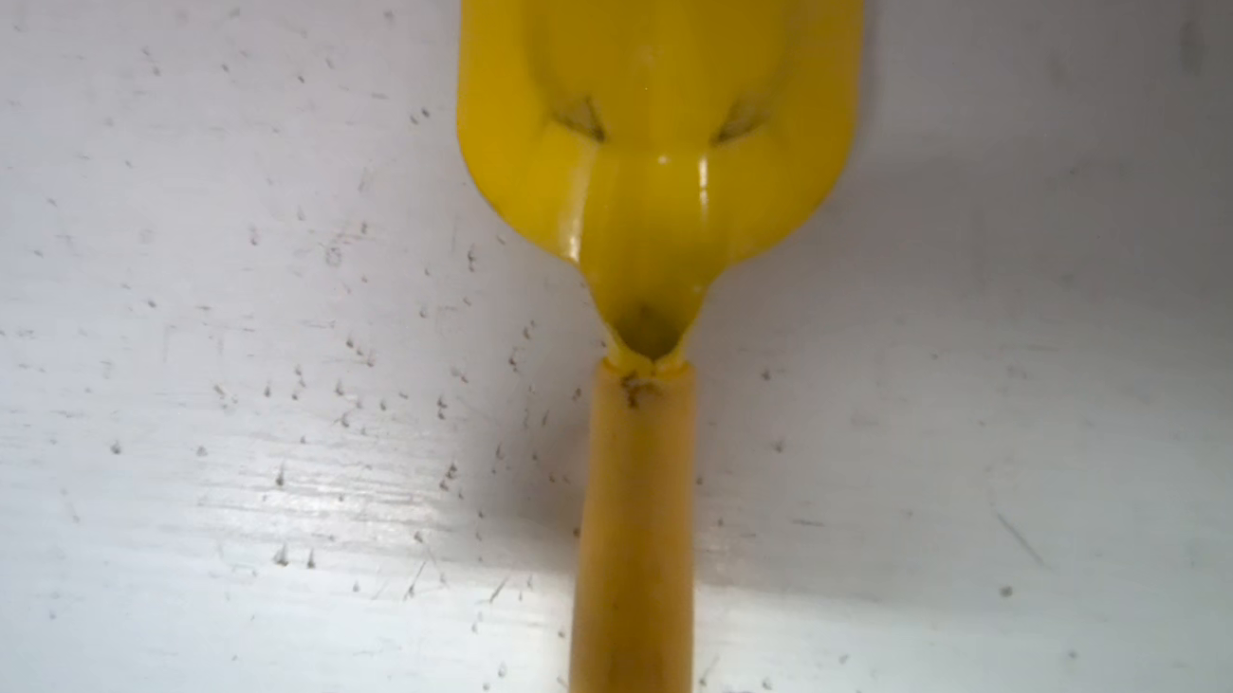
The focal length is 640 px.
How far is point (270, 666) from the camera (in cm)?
14.4
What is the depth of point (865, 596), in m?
0.13
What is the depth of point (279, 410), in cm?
13.2
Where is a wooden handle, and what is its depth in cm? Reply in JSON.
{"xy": [632, 614], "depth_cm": 10.8}
